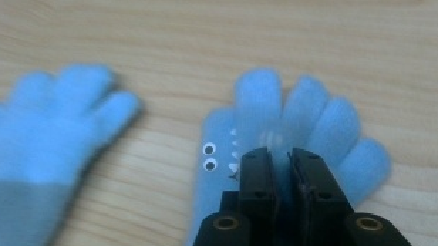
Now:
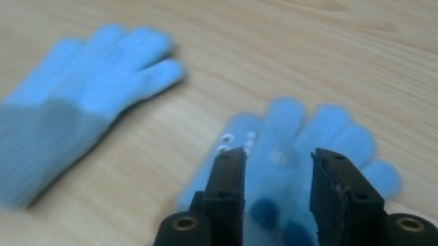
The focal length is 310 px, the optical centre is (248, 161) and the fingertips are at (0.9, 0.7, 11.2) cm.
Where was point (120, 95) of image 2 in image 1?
[73, 152]
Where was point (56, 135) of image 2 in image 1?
[7, 229]
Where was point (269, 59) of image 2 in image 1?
[227, 58]
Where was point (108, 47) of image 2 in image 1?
[39, 101]
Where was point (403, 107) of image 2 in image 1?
[383, 67]
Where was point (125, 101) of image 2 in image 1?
[82, 157]
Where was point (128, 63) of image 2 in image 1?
[71, 111]
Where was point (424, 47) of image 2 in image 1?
[378, 2]
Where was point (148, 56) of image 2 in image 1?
[91, 96]
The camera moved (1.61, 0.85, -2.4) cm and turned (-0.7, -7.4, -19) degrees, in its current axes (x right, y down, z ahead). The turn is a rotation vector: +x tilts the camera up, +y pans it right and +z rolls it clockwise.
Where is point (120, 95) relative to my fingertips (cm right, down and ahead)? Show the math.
In image 1: (73, 152)
Lens distortion: small
With the camera's turn undone = (73, 152) rotated by (0.7, 7.4, 19) degrees = (134, 102)
Parallax in x = 134 - 120 = 14 px
Pixels from centre = 134 - 248 = -114 px
Depth = (focal length × move right - pixels from centre × move ahead) / parallax = (310 × 1.61 - (-114) × (-2.4)) / 14 = (499.1 - 273.6) / 14 = 225.5 / 14 = 16.1 cm
Right of the camera = (x - centre x) × depth / focal length = (120 - 248) × 16.1 / 310 = -6.6 cm
Down from the camera = (y - centre y) × depth / focal length = (95 - 161) × 16.1 / 310 = -3.4 cm
Offset = (right, down, depth) - fingertips = (-6.6, -3.4, 16.1) - (0.9, 0.7, 11.2) = (-7.5, -4.1, 4.9) cm
If I closed now, would that point be between the fingertips? no
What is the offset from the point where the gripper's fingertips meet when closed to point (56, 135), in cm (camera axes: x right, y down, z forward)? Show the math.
In image 1: (7, 229)
Lens distortion: small
With the camera's turn undone = (7, 229) rotated by (0.7, 7.4, 19) degrees = (58, 151)
Parallax in y = 151 - 135 = 16 px
Pixels from centre = 151 - 161 = -10 px
Depth = (focal length × move down - pixels from centre × move ahead) / parallax = (310 × 0.85 - (-10) × (-2.4)) / 16 = (263.5 - 24) / 16 = 239.5 / 16 = 15.0 cm
Right of the camera = (x - centre x) × depth / focal length = (56 - 248) × 15.0 / 310 = -9.3 cm
Down from the camera = (y - centre y) × depth / focal length = (135 - 161) × 15.0 / 310 = -1.3 cm
Offset = (right, down, depth) - fingertips = (-9.3, -1.3, 15.0) - (0.9, 0.7, 11.2) = (-10.2, -2.0, 3.8) cm
If I closed now, would that point be between the fingertips? no
